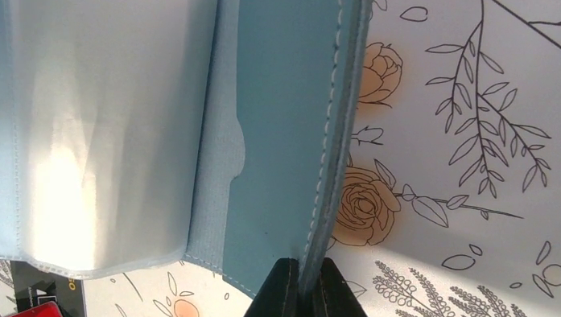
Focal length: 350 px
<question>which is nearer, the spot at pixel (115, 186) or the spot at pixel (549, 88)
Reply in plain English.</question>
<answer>It's the spot at pixel (549, 88).</answer>
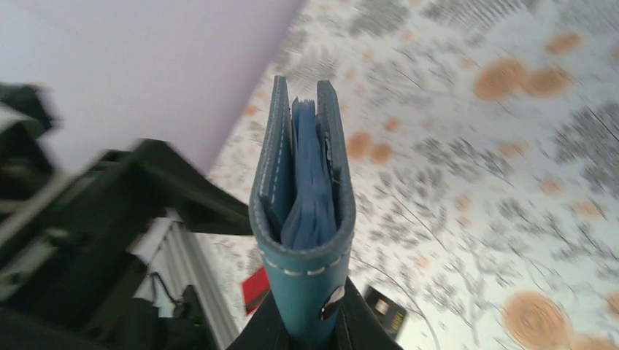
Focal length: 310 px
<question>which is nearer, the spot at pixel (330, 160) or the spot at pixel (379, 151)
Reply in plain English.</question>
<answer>It's the spot at pixel (330, 160).</answer>
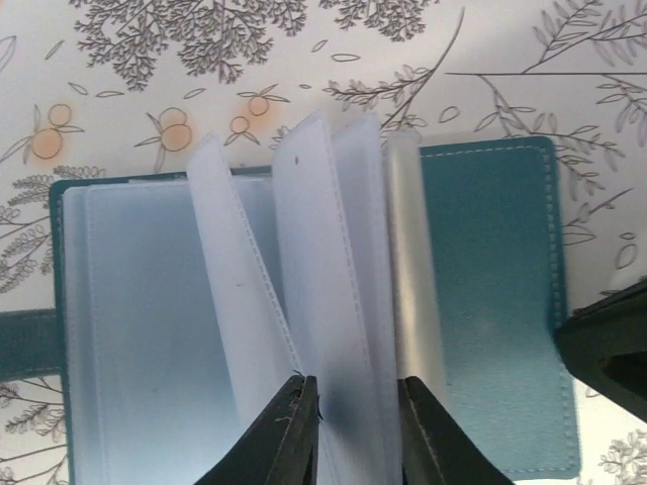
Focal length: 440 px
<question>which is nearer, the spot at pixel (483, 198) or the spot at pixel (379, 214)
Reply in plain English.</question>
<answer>It's the spot at pixel (379, 214).</answer>
